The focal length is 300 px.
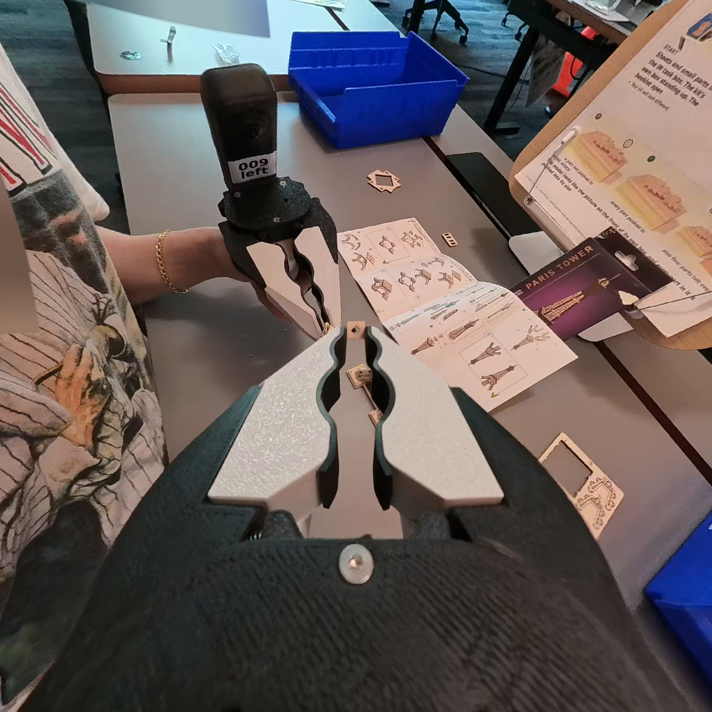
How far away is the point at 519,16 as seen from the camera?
1560mm

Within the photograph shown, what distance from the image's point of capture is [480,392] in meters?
0.360

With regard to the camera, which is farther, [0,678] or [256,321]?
[256,321]

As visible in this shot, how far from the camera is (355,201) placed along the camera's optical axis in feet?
1.715

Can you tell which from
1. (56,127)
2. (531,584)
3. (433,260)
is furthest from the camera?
(56,127)

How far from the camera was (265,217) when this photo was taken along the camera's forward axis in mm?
244

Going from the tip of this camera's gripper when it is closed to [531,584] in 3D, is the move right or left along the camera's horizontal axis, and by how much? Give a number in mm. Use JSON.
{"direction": "right", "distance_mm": 28}

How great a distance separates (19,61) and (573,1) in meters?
3.040

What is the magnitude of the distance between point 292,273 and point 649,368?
535 millimetres

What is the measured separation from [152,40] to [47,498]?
2.936 ft

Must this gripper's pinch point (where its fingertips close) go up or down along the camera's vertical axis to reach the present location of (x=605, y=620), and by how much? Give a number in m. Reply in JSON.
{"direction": "down", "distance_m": 0.056}

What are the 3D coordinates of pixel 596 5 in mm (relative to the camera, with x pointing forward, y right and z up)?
(1329, 1070, 1560)

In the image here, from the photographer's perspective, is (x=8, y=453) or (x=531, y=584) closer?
(x=531, y=584)

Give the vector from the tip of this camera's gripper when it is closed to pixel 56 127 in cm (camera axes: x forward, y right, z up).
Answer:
(142.3, -157.8, 119.2)

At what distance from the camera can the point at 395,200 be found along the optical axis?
1.778 feet

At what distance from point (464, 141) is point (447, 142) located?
0.045 meters

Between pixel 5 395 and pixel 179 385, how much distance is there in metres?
0.170

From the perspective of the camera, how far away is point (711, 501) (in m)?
0.364

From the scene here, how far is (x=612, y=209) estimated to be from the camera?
366 millimetres

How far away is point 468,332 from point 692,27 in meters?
0.383

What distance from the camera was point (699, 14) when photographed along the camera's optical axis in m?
0.310

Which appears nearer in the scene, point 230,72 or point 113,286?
point 230,72

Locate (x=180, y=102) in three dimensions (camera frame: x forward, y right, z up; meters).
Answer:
(0.574, -0.337, 0.488)

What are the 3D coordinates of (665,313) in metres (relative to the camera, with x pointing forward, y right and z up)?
(0.332, 0.344, 0.047)

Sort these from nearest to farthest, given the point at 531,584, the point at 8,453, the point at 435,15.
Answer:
the point at 531,584 < the point at 8,453 < the point at 435,15

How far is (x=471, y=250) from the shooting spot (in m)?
0.510

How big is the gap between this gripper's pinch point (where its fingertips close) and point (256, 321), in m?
0.265
